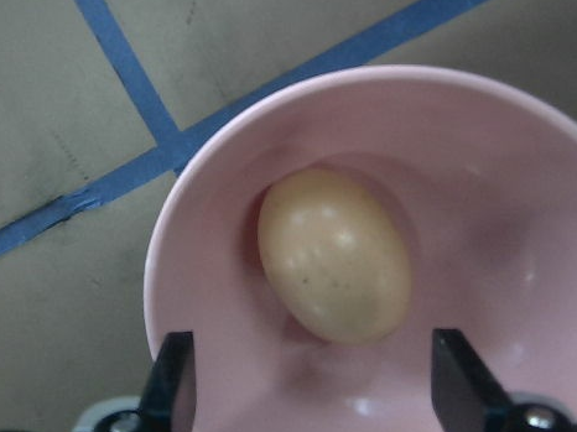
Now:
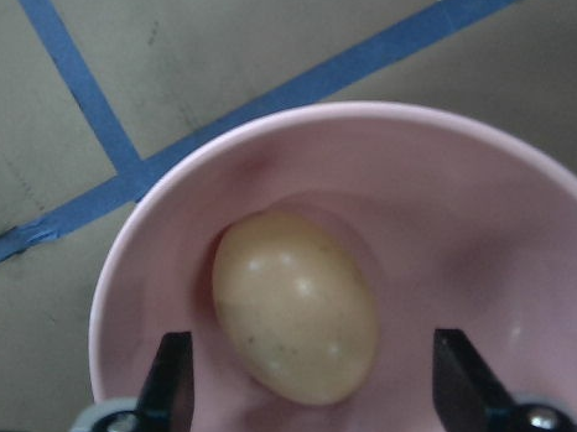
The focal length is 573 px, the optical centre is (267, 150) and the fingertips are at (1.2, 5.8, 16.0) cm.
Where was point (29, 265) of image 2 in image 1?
[74, 231]
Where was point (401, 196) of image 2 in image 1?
[428, 158]
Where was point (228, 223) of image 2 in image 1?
[268, 184]
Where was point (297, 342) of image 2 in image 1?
[337, 287]
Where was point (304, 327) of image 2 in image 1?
[344, 274]
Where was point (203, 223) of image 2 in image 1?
[244, 183]
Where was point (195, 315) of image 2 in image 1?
[239, 269]
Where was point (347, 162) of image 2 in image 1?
[376, 126]
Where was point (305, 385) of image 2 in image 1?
[344, 328]
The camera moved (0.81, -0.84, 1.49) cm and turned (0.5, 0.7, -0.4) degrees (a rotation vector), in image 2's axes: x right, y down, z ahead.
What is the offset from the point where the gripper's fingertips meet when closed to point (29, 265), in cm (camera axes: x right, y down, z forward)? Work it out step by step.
In image 1: (74, 231)
Lens distortion: small
With the camera's turn undone = (74, 231) rotated by (-0.5, -0.7, 0.4) degrees = (65, 235)
Shift in x = 65 - 29 = 36 px
Pixels from centre = 65 - 267 = -202 px
Depth = (focal length * move right - pixels from centre * move ahead) / shift = (573 * 0.81 - (-202) * 1.49) / 36 = (464.13 - (-300.98)) / 36 = 765.11 / 36 = 21.3 cm
Right of the camera = (x - centre x) * depth / focal length = (29 - 267) * 21.3 / 573 = -8.8 cm
Down from the camera = (y - centre y) * depth / focal length = (265 - 150) * 21.3 / 573 = 4.3 cm
Offset = (right, down, depth) - fingertips = (-8.8, 4.3, 21.3) - (1.2, 5.8, 16.0) = (-10.0, -1.5, 5.3) cm
If I closed now, would that point be between the fingertips? no
